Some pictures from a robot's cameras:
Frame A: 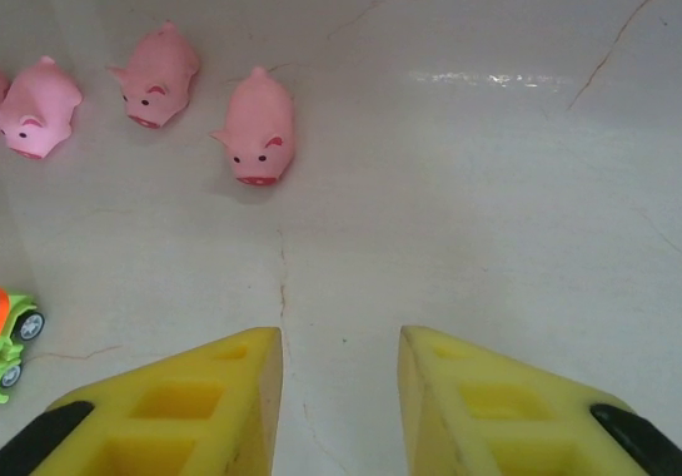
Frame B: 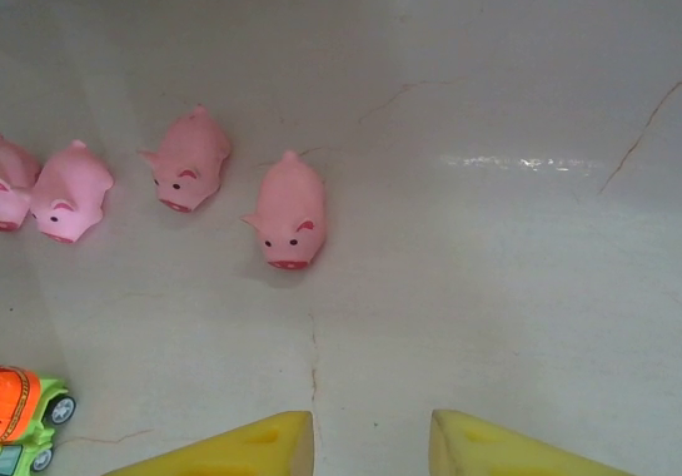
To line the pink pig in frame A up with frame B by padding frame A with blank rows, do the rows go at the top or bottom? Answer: top
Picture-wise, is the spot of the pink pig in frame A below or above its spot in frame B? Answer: above
